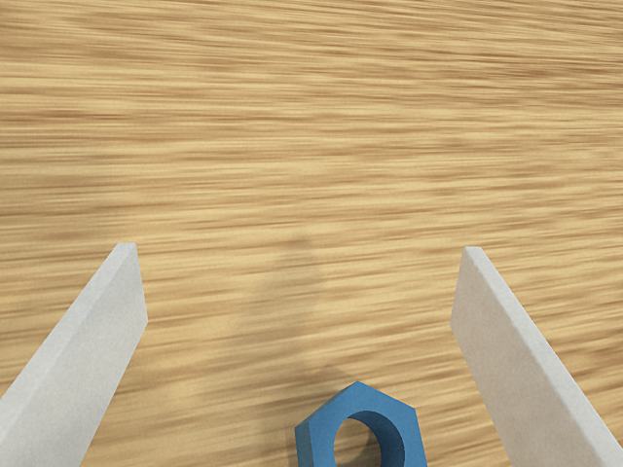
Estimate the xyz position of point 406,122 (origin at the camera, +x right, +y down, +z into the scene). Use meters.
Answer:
(0.043, -0.050, 0.216)

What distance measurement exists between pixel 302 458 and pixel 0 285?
101 millimetres

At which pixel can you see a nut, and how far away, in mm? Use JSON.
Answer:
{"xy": [370, 412], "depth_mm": 136}

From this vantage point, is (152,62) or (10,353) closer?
(10,353)

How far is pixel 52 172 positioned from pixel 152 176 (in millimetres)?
32

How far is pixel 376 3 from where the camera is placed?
9.87 inches

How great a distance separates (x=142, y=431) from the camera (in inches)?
5.24

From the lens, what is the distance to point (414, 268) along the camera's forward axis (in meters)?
0.18

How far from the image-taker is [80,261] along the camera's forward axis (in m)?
0.15

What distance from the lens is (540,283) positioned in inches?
7.64

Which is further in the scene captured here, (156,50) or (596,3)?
(596,3)

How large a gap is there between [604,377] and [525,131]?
0.12 metres

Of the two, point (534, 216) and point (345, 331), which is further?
point (534, 216)

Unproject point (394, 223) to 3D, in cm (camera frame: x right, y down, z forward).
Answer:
(3.3, -0.4, 18.9)

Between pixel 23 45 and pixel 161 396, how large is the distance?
5.55 inches

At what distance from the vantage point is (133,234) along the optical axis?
6.23 inches

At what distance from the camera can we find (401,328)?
16.8 cm

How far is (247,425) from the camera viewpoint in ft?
0.46
